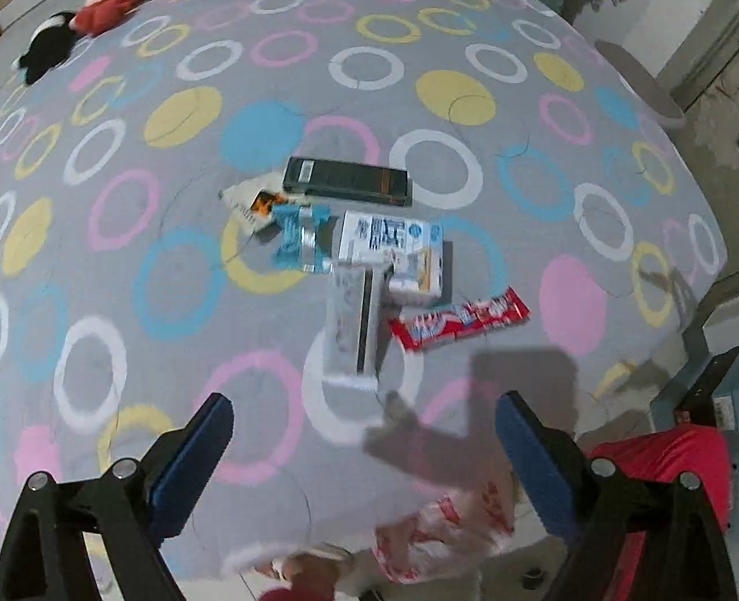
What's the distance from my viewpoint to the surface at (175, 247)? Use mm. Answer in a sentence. Its depth is about 298 mm.
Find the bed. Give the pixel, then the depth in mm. (82, 235), 291 mm
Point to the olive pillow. No olive pillow in view, so I can't say.
